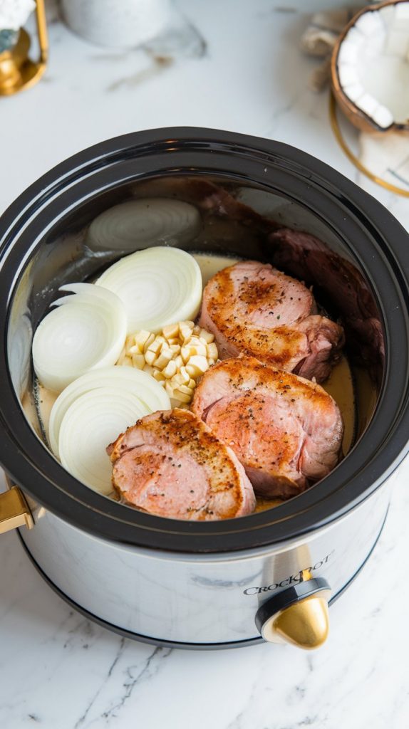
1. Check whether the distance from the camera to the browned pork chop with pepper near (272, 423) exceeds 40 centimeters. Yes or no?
Yes.
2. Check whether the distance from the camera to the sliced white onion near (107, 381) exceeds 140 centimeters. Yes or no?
No.
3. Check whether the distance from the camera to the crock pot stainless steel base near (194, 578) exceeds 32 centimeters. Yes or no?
Yes.
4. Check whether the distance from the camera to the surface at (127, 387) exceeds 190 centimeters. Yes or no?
No.
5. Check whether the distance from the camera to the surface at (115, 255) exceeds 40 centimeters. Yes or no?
Yes.
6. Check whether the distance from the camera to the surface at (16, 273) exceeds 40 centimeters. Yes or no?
Yes.
